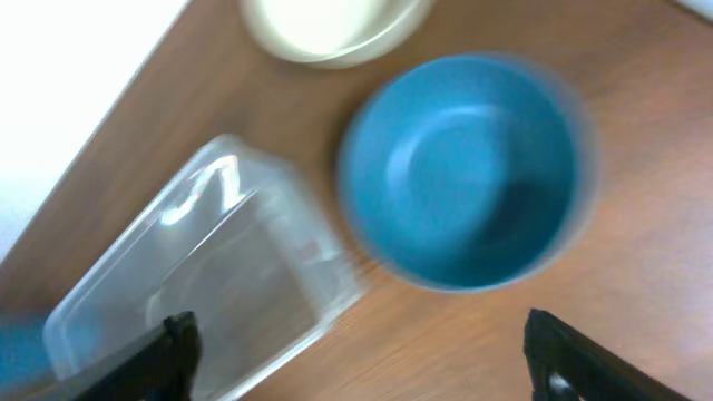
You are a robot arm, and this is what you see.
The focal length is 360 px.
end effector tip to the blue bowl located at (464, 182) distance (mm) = 246
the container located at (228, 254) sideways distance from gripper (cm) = left: 14.8
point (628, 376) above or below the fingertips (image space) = below
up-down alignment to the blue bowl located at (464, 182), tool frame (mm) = down: 46
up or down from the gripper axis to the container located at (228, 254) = down
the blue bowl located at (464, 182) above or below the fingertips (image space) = above
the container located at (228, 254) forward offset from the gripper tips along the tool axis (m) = 0.286
